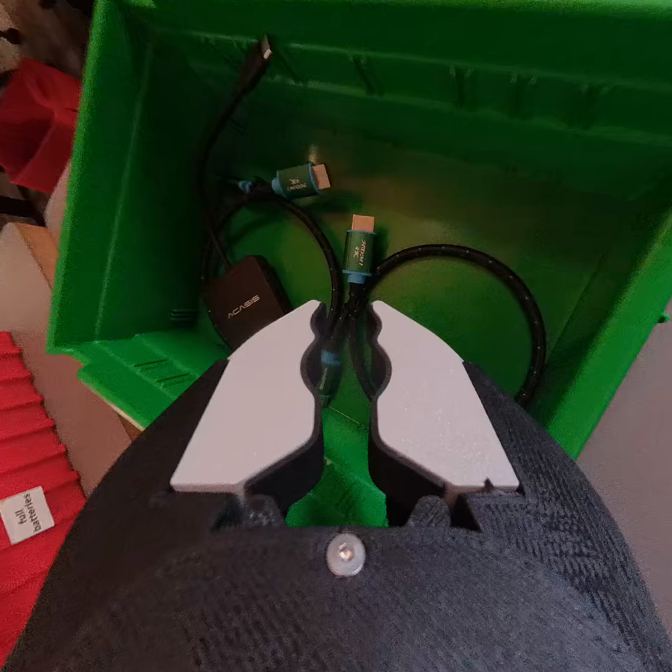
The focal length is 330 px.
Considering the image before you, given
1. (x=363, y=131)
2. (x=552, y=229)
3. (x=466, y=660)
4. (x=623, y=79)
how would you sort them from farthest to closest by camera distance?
(x=363, y=131) → (x=552, y=229) → (x=623, y=79) → (x=466, y=660)

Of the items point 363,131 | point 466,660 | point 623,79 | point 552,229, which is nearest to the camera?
point 466,660

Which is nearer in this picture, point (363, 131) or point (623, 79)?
point (623, 79)

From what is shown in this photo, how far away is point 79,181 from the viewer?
0.637 ft

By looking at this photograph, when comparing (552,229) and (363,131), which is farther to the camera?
(363,131)

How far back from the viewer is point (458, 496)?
2.46 inches

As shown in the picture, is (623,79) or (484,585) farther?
(623,79)

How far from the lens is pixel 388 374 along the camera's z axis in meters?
0.090

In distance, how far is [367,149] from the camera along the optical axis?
0.703 feet

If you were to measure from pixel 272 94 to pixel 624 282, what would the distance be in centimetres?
21.8

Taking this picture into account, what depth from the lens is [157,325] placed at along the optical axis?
0.272 metres

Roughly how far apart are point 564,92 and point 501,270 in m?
0.084

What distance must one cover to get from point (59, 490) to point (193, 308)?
0.768 ft

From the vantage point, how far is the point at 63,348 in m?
0.223

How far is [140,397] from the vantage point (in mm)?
201

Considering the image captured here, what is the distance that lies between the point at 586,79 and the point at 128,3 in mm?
219

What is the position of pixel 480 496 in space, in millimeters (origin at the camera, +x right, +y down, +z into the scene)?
(27, 30, 62)

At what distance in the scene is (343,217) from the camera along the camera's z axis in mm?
228

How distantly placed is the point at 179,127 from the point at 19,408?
337mm

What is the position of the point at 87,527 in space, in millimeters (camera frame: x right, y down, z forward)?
(-42, 33, 59)

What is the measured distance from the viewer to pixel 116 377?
211mm

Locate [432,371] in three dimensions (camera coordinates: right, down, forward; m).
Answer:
(0.027, 0.010, 0.090)
